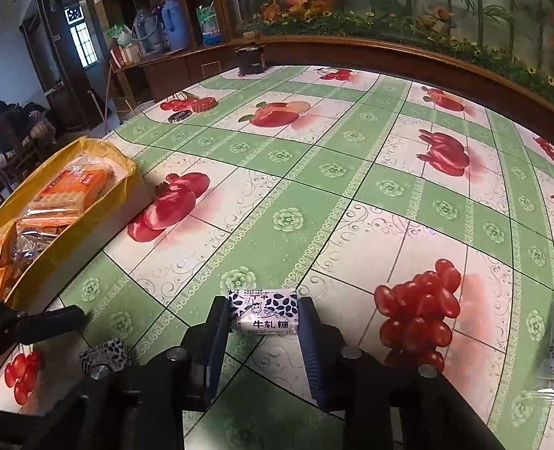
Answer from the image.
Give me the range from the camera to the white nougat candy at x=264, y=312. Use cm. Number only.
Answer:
12
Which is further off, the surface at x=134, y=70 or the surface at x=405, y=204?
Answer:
surface at x=134, y=70
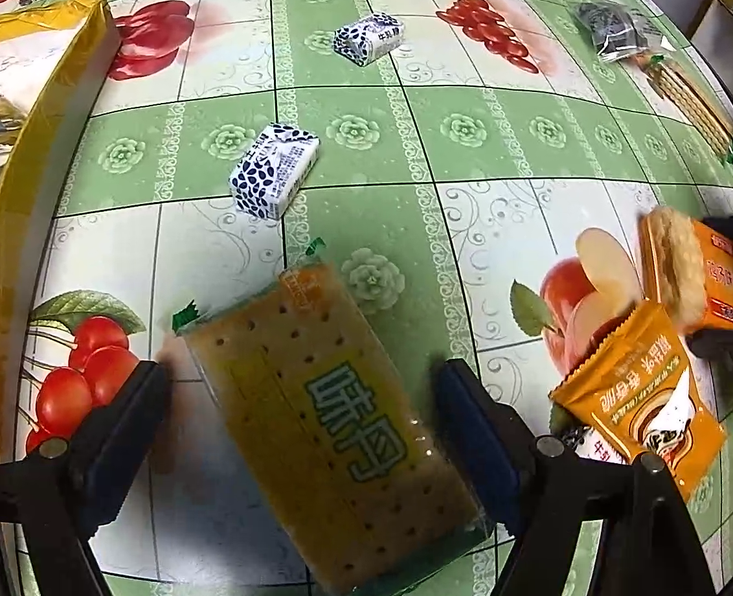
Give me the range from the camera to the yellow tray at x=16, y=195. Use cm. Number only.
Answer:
9
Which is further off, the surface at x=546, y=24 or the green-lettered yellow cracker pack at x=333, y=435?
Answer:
surface at x=546, y=24
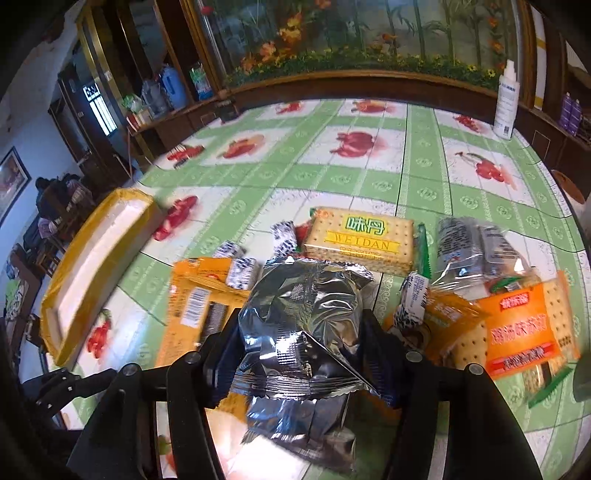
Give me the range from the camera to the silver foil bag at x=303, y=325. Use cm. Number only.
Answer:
9
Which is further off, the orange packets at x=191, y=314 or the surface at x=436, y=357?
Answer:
orange packets at x=191, y=314
